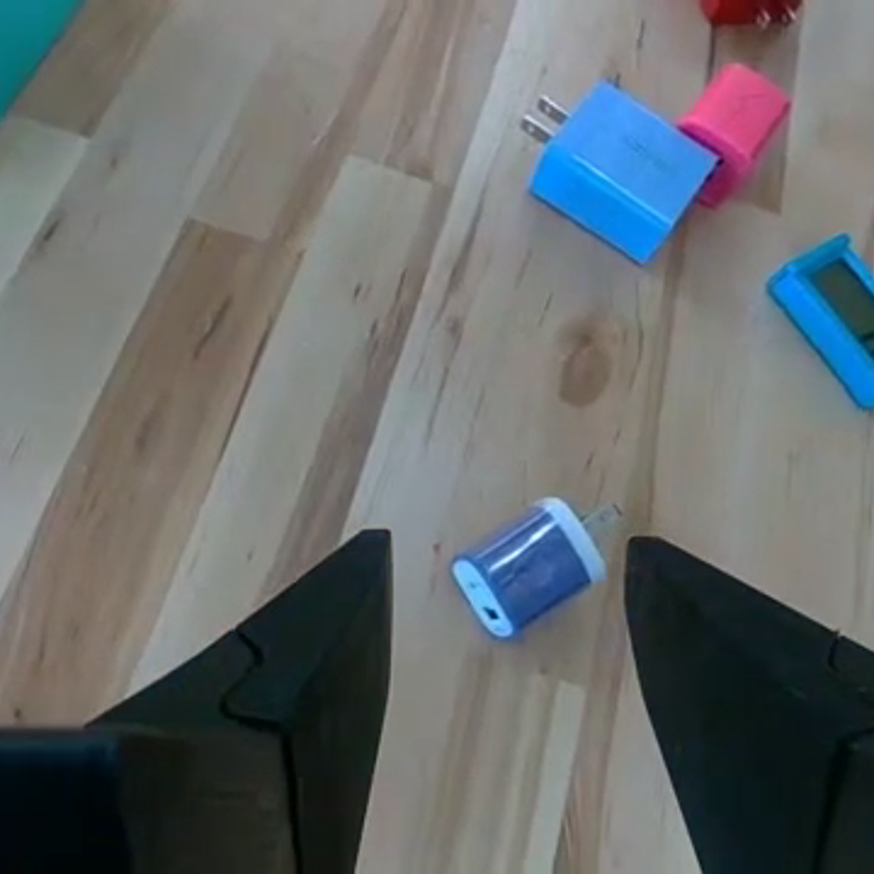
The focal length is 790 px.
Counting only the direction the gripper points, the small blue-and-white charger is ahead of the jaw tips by 105 millimetres.
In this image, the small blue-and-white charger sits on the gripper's right.
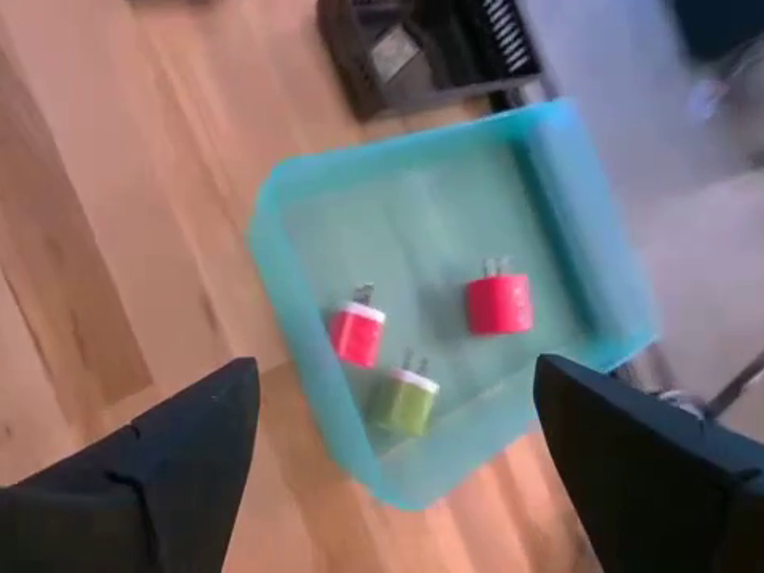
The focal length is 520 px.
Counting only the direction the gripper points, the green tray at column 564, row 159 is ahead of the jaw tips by 299 millimetres.
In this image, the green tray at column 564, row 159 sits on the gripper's right.
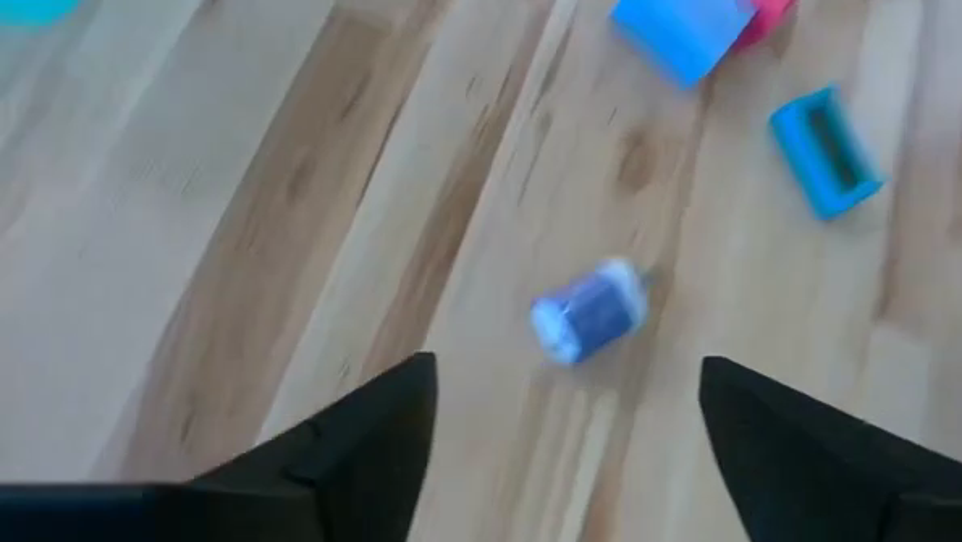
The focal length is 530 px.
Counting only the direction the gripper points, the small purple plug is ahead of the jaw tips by 93 millimetres.
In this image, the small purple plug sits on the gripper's right.
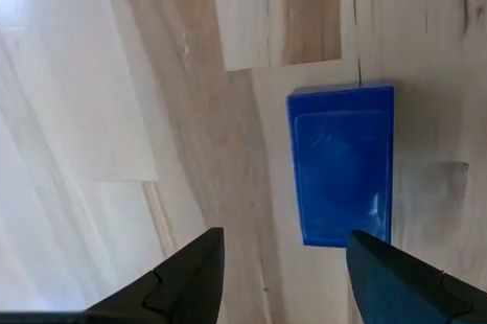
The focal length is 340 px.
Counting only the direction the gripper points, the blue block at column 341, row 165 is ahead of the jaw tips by 15 millimetres.
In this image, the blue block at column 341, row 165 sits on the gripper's right.
